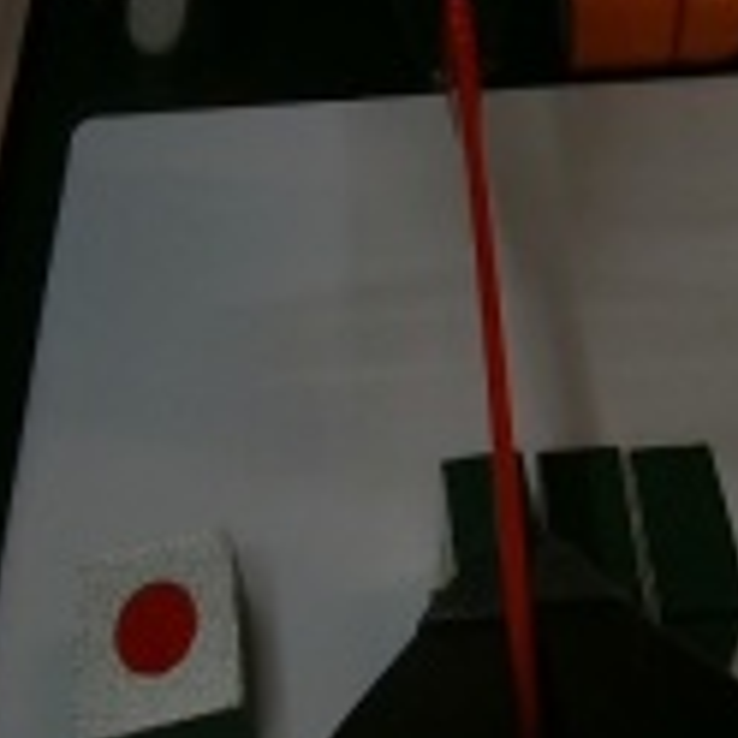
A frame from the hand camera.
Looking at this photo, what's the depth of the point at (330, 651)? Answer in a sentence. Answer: The estimated depth of the point at (330, 651) from the camera is 0.253 metres.
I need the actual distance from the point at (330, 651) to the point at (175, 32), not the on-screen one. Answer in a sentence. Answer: The straight-line distance between the point at (330, 651) and the point at (175, 32) is 0.239 metres.
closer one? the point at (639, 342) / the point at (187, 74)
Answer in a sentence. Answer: In the depth comparison of the point at (639, 342) and the point at (187, 74), the closer one is the point at (639, 342).
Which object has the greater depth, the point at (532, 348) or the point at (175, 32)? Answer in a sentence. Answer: Given the point at (532, 348) and the point at (175, 32), the farther one from the lens is the point at (175, 32).
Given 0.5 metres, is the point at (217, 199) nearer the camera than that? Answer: yes
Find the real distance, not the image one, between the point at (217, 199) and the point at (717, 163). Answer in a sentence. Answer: The estimated distance from the point at (717, 163) to the point at (217, 199) is 0.193 metres.
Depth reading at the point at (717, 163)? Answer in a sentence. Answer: In this image, the depth of the point at (717, 163) is roughly 0.354 metres.
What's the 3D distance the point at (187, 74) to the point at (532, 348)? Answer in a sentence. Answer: The segment joining the point at (187, 74) and the point at (532, 348) has a length of 0.184 metres.
